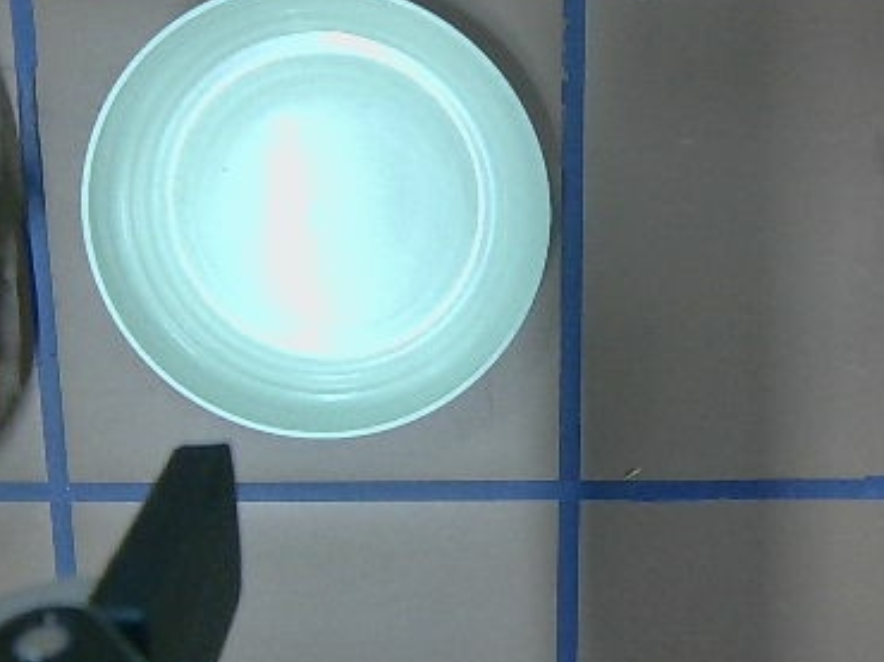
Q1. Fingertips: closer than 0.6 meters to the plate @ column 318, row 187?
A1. yes

